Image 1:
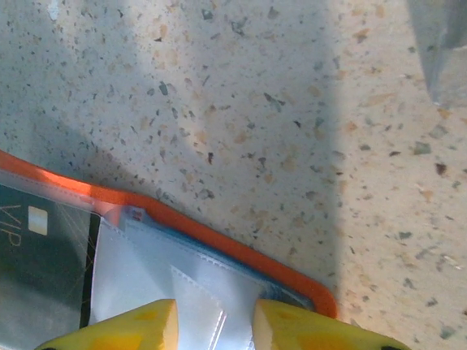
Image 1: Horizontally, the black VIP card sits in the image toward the left.
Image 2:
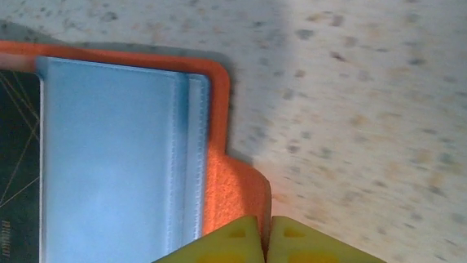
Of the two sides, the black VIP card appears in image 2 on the left.
